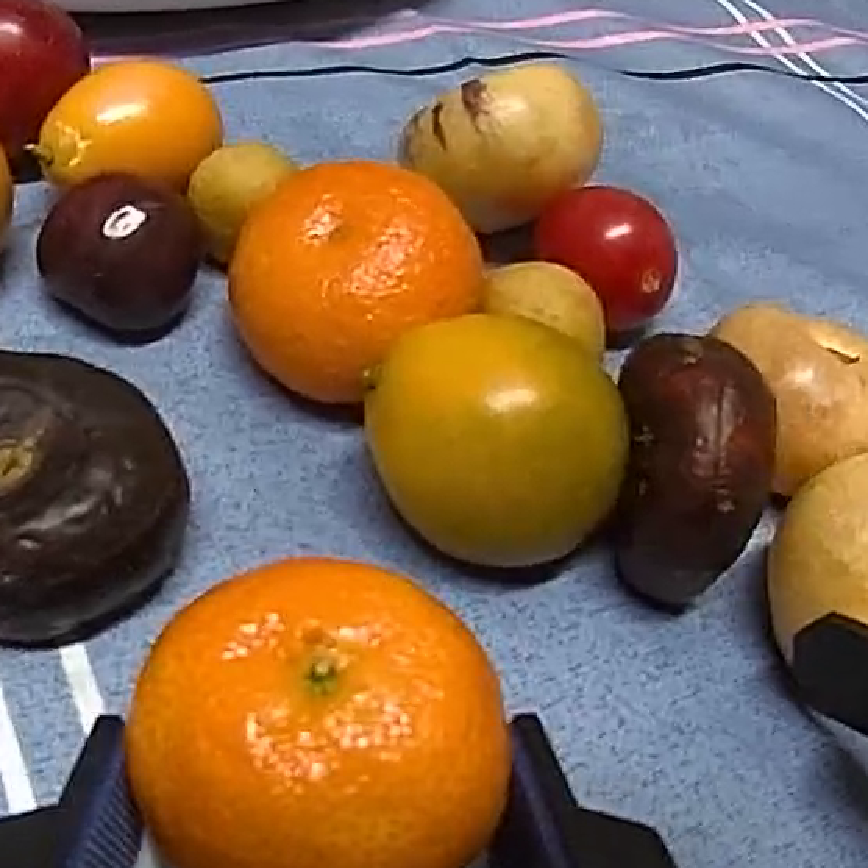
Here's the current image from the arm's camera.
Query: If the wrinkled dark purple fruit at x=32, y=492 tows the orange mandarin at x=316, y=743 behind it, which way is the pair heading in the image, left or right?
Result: left
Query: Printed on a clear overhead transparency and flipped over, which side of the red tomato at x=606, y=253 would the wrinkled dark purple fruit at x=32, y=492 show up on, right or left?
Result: right
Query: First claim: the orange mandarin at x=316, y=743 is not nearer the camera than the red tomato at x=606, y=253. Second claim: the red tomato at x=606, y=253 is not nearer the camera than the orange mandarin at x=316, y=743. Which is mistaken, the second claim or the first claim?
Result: the first claim
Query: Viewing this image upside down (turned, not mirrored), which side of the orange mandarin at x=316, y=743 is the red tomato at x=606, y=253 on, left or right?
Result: left
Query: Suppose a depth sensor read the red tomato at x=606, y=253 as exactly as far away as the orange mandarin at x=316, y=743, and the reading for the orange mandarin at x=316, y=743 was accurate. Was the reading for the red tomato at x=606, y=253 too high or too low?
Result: too low
